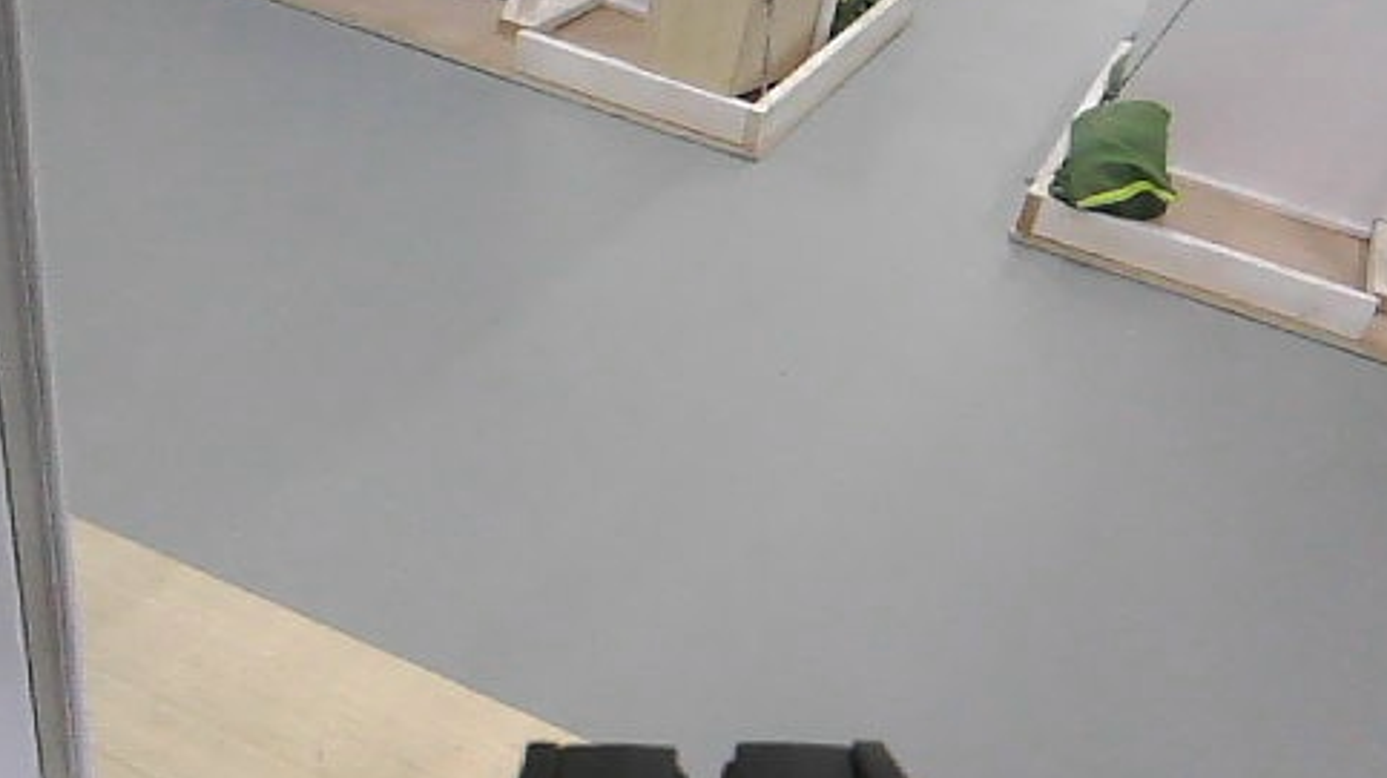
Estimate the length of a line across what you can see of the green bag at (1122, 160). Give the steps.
True size ≈ 18.1 cm
Endpoints: (1066, 160), (1167, 160)
Size in the image = 1167 - 1066 = 101 px
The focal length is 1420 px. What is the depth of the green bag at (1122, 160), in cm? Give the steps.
Distance from the camera = focal length · true size / size in the image = 1420 · 18.1 / 101 = 254.5 cm
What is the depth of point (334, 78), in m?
2.65
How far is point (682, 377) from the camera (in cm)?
199.4
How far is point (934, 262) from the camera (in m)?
2.44
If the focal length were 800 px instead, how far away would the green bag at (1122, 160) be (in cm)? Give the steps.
Distance from the camera = focal length · true size / size in the image = 800 · 18.1 / 101 = 143.4 cm
